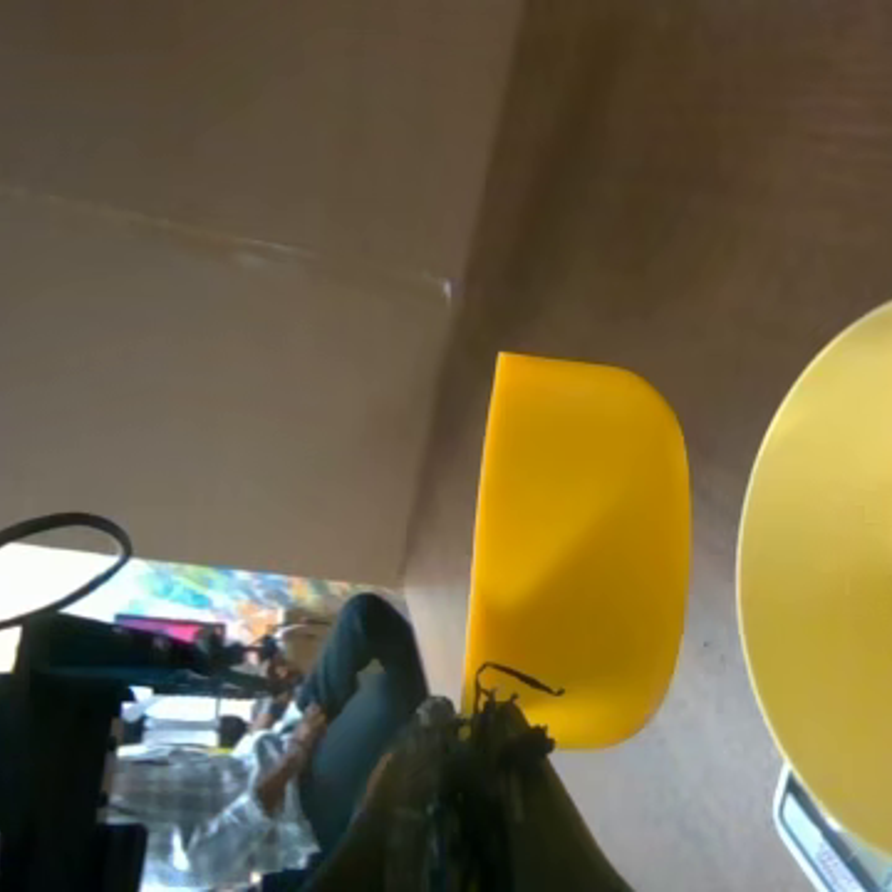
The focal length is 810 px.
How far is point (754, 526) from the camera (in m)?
0.225
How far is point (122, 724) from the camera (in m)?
0.308
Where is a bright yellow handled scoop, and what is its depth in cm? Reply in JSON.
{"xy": [581, 516], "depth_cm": 12.1}
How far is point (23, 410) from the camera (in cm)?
90.5
